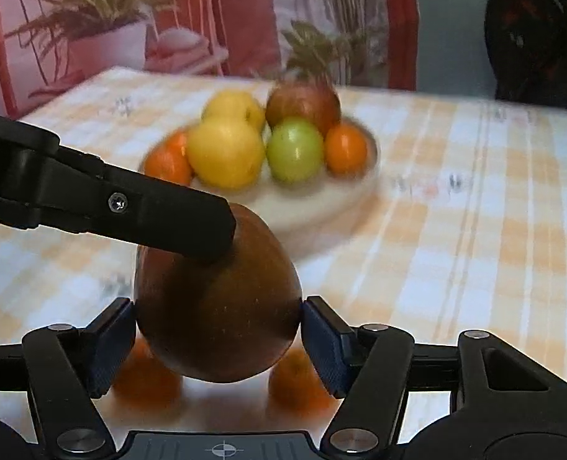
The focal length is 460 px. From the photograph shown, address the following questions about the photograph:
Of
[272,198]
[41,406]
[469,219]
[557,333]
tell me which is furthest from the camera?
[272,198]

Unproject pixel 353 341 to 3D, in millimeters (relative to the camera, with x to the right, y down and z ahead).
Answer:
(16, 25, 102)

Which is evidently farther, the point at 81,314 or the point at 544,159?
the point at 544,159

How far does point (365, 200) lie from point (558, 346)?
182 mm

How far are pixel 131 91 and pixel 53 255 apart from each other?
34.6 centimetres

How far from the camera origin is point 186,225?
4.79 inches

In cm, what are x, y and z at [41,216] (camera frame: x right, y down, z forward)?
(-4.9, -0.2, 8.5)

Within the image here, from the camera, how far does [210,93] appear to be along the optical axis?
55.7 cm

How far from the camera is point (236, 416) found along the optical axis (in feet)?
0.71

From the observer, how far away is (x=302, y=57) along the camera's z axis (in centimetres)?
93.2

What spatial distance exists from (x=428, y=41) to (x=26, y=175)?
1.57 m

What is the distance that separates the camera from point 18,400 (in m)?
0.23

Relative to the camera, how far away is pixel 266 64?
0.90m

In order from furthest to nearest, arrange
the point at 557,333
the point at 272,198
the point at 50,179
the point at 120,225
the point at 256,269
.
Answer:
the point at 272,198
the point at 557,333
the point at 256,269
the point at 120,225
the point at 50,179

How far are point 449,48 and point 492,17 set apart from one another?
20.1 cm

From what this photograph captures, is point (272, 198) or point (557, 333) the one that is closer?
point (557, 333)

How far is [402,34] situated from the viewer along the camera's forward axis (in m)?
1.01

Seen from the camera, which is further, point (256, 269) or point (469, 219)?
point (469, 219)

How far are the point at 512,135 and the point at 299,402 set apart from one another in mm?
338

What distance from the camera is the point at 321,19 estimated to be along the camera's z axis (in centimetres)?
90.3

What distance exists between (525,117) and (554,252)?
0.21 m

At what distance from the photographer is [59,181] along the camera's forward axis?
87mm

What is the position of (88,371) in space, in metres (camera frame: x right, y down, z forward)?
(-0.040, 0.031, 0.089)
